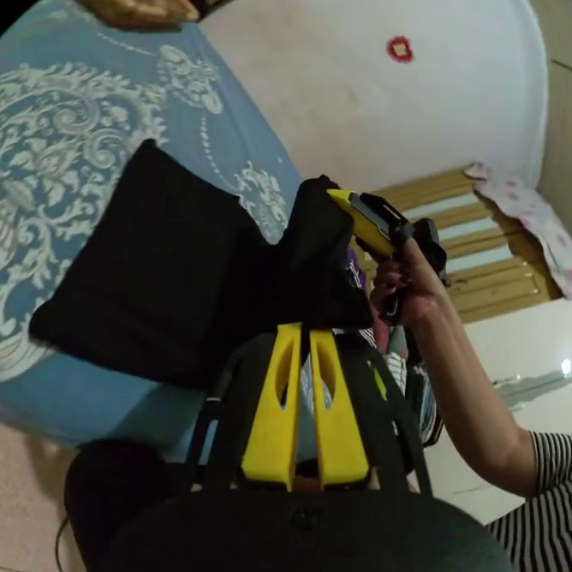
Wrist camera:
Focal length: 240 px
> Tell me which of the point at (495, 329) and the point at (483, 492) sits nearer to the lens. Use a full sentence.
Looking at the point at (495, 329) and the point at (483, 492), the camera sits closer to the point at (483, 492).
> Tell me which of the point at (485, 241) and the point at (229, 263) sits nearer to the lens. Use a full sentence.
Looking at the point at (485, 241) and the point at (229, 263), the camera sits closer to the point at (229, 263).
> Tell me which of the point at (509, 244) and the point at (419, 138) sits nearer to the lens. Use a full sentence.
Looking at the point at (509, 244) and the point at (419, 138), the camera sits closer to the point at (509, 244).
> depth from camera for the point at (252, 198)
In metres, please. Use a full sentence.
In camera coordinates, the point at (252, 198) has a depth of 0.58 m.
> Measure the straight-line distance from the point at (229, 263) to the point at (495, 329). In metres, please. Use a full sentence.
The vector from the point at (229, 263) to the point at (495, 329) has a length of 1.86 m.
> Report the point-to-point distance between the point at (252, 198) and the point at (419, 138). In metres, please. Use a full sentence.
The distance separating the point at (252, 198) and the point at (419, 138) is roughly 2.46 m.
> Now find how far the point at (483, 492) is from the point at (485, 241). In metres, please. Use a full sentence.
Measured in 3D, the distance from the point at (485, 241) to the point at (483, 492) is 2.06 m.
